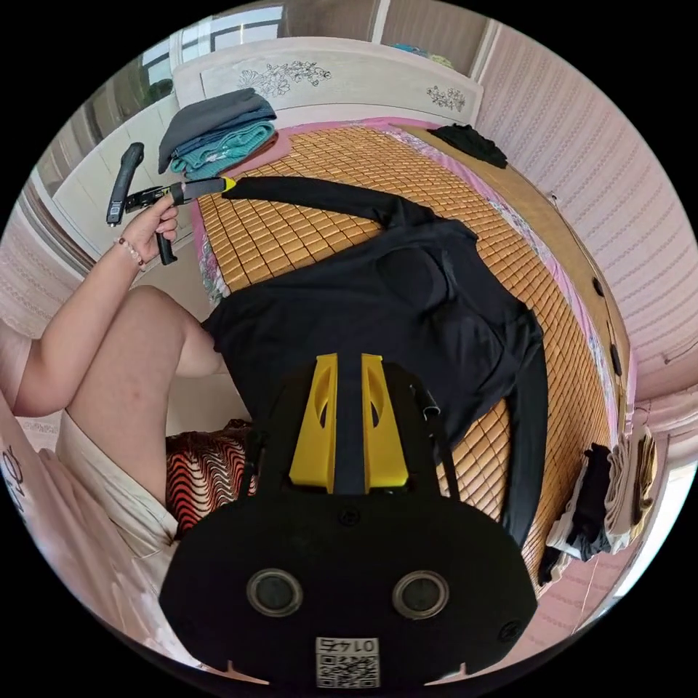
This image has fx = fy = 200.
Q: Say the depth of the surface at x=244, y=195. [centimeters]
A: Its depth is about 37.6 centimeters.
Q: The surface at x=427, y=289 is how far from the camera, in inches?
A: Somewhere near 13.1 inches.
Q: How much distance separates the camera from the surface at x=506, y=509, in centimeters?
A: Maybe 25.6 centimeters.
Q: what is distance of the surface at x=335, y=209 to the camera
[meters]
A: Close to 0.381 meters.
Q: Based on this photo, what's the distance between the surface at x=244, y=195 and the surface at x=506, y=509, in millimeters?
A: Straight line: 903 millimeters.
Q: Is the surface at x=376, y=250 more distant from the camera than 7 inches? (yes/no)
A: yes
